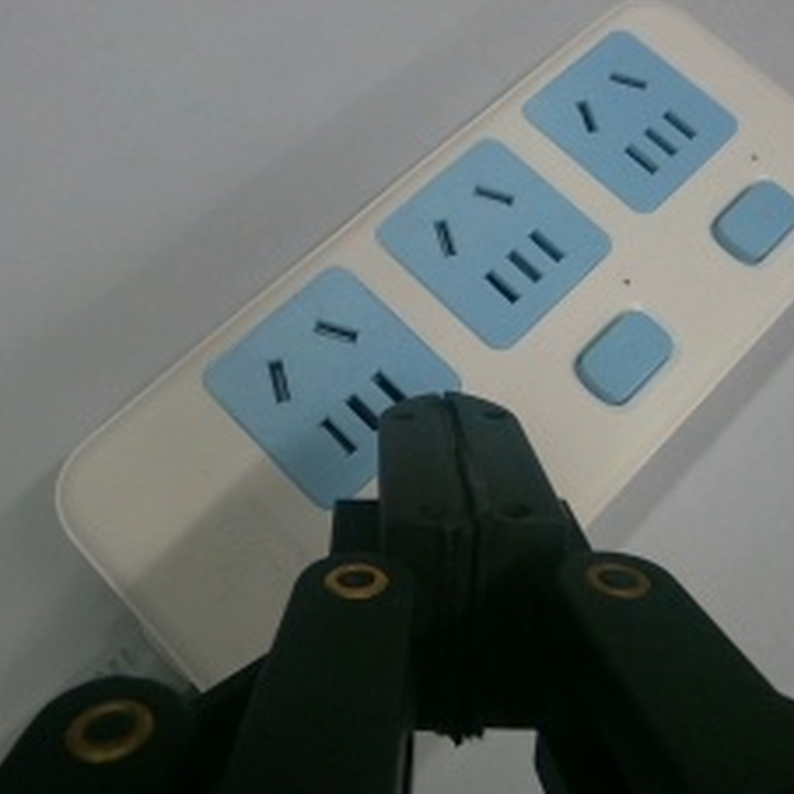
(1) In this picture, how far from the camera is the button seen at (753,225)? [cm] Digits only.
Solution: 15
